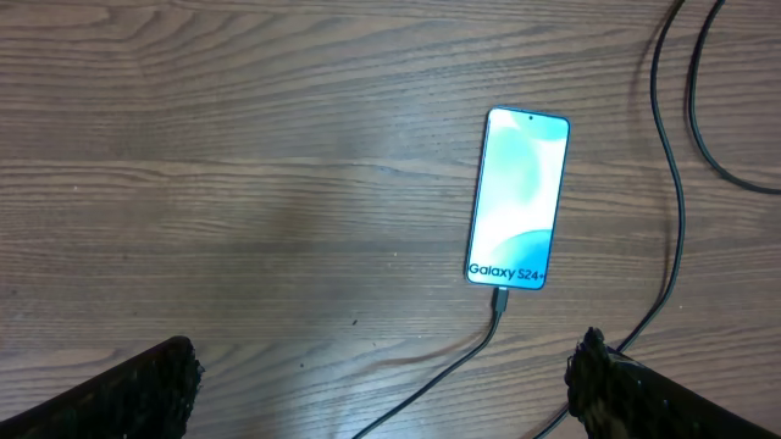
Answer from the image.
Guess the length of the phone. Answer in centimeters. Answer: 15.7 centimetres.
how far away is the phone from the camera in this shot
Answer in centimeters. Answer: 35.0 centimetres.
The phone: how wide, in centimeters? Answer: 7.4 centimetres.
